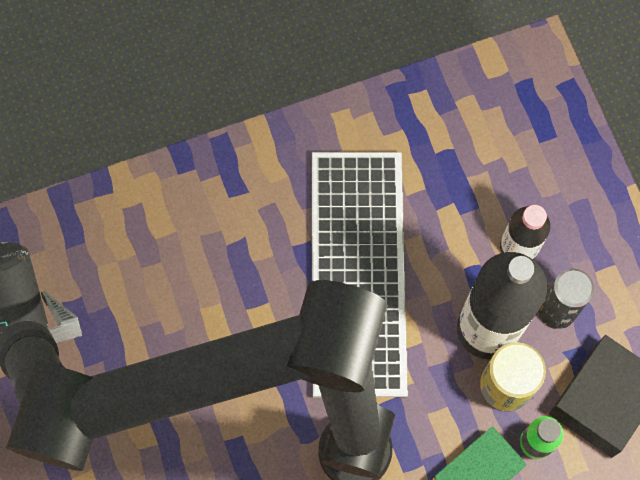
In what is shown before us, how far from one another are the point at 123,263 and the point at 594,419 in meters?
0.689

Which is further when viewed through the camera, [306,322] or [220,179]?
[220,179]

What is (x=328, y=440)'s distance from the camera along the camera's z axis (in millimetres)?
1764

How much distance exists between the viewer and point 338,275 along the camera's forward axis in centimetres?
194.9

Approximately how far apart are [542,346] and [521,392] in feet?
0.488

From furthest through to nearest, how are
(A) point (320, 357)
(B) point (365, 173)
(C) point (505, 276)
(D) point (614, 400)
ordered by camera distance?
(B) point (365, 173) > (D) point (614, 400) > (C) point (505, 276) > (A) point (320, 357)

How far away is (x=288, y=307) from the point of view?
6.406ft

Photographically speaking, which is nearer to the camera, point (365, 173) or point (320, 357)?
point (320, 357)

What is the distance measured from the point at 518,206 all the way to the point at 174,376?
860mm

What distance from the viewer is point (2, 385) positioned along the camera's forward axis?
1.914 metres

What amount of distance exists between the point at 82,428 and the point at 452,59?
990 millimetres

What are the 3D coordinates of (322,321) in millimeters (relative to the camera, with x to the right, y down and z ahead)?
(2, 73, 1244)

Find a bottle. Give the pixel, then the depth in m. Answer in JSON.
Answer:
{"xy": [541, 437], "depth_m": 1.800}

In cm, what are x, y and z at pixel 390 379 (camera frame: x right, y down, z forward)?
(9.7, 19.2, 190.7)

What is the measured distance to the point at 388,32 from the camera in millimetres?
2954

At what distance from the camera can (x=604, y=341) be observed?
187.8 centimetres

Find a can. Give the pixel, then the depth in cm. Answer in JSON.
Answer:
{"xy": [512, 376], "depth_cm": 181.6}

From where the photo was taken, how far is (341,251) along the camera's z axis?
1.960 meters

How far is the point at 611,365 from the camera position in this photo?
6.131ft
